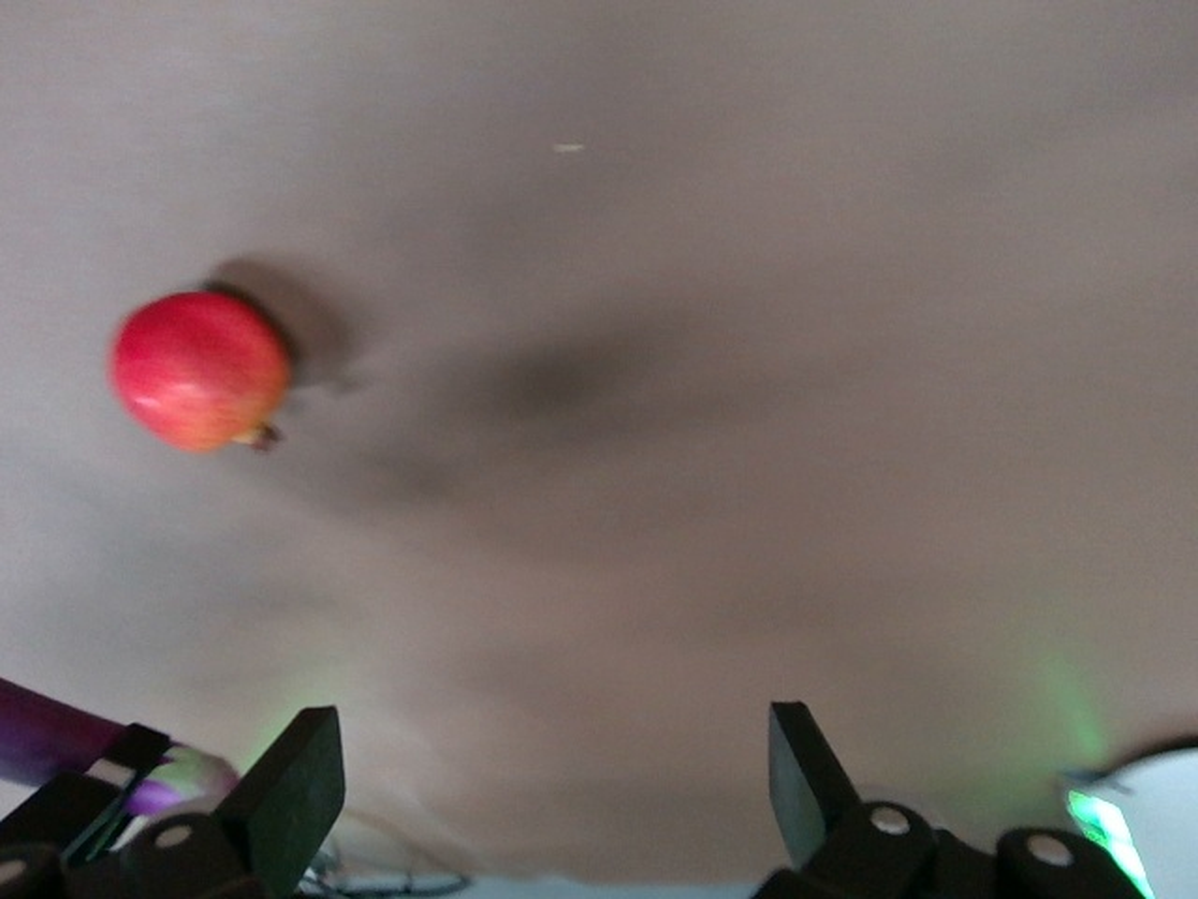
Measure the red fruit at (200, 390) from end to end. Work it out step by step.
True span ≈ 7.8 cm
Edge pixels: (200, 293), (200, 450)
Span in the image = 450 − 293 = 157 px
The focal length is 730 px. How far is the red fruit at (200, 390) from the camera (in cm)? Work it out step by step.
Depth = focal length × true span ÷ span in the image = 730 × 7.8 ÷ 157 = 36.3 cm
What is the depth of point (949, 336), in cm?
31.9
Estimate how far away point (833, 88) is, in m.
0.261
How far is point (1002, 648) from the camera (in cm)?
45.2
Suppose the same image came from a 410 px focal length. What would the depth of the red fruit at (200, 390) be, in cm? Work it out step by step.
Depth = focal length × true span ÷ span in the image = 410 × 7.8 ÷ 157 = 20.4 cm
